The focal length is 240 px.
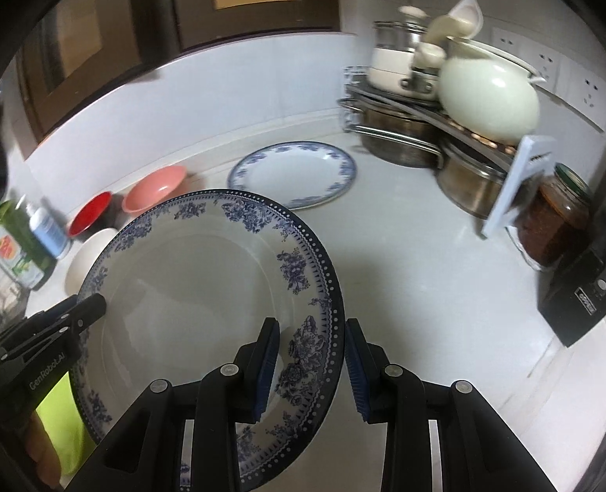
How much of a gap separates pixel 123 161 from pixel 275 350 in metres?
0.47

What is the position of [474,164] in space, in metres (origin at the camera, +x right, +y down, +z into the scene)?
(0.225, -0.112, 0.247)

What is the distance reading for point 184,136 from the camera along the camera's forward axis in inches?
15.15

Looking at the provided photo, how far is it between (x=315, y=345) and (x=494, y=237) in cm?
32.1

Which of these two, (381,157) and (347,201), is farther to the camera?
(381,157)

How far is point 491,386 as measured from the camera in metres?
0.15

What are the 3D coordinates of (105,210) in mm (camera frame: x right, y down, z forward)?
(-334, -65, 305)

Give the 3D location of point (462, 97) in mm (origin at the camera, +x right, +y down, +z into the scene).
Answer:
(184, -179, 197)

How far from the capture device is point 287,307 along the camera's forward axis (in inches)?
4.79

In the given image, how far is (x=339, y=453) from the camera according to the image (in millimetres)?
137

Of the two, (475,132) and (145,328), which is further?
(475,132)

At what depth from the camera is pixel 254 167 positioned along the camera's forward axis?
40.9cm

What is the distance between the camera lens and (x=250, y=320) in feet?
0.41

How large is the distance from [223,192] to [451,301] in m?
0.24

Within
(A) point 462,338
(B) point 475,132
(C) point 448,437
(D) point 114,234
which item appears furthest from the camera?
(D) point 114,234

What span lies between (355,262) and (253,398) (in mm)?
211

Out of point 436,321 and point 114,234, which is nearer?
point 436,321

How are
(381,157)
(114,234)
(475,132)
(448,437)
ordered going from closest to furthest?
(448,437), (475,132), (114,234), (381,157)

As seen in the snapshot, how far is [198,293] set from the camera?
0.14 m

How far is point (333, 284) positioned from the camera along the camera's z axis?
0.12m

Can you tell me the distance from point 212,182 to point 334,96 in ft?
1.02

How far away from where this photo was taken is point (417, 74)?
269mm

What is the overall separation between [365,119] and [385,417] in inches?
17.29
